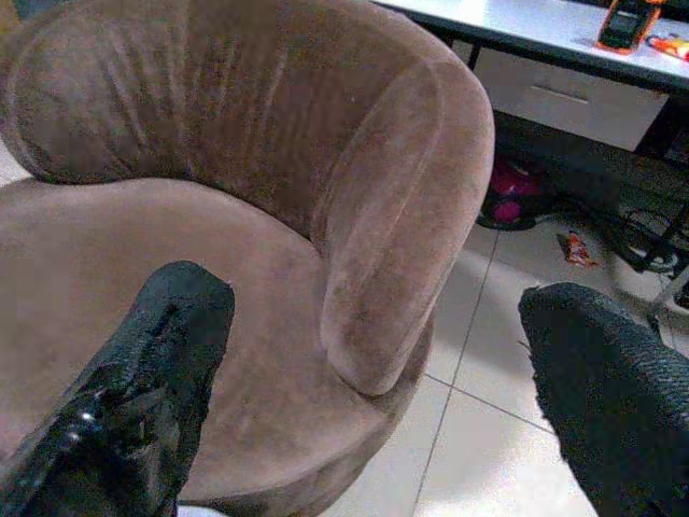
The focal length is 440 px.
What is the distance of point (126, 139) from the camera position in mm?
786

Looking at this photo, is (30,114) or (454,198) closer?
(454,198)

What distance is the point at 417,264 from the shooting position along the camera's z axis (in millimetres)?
453

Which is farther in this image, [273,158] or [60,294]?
[273,158]

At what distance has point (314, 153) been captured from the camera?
0.687m

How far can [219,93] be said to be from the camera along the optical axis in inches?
29.38

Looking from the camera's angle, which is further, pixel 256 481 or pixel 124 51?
pixel 124 51

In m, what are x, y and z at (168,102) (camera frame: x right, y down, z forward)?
(-0.311, -0.269, 0.771)

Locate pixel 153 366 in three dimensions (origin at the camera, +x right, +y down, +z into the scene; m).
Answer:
(-0.028, 0.016, 0.064)

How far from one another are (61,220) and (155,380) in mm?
737

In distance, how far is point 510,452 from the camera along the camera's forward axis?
0.914 meters

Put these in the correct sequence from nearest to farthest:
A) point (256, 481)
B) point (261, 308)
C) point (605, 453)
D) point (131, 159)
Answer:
point (605, 453), point (256, 481), point (261, 308), point (131, 159)

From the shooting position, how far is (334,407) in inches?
20.85

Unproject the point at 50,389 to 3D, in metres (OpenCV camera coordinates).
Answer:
(-0.319, 0.145, 0.474)

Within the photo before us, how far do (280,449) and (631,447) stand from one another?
46.6 centimetres

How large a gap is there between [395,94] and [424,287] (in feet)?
0.962

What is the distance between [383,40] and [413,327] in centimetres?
42.8

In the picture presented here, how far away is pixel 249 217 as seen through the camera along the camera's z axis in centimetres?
77.2

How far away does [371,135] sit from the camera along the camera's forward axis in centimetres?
60.2

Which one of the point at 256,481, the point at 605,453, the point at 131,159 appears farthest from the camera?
the point at 131,159

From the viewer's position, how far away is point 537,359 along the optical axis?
10.3 cm

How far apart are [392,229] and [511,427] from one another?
70.6cm

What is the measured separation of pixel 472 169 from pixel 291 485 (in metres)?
0.404
